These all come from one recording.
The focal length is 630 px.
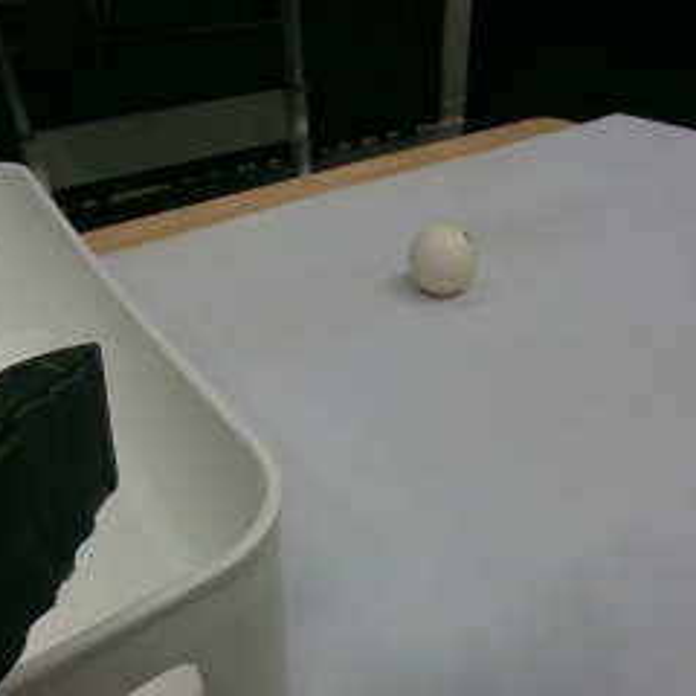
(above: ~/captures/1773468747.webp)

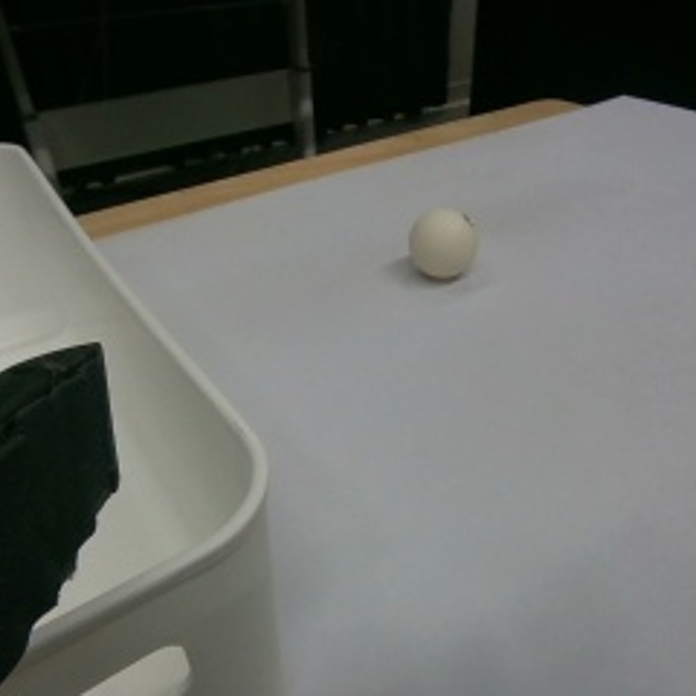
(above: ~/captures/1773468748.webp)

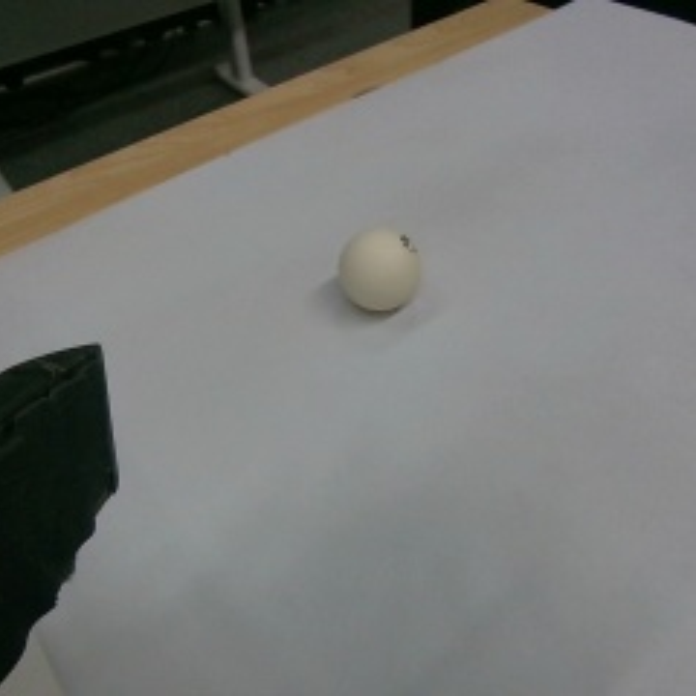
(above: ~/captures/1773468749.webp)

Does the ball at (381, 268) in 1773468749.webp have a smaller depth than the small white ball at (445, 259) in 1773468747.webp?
Yes

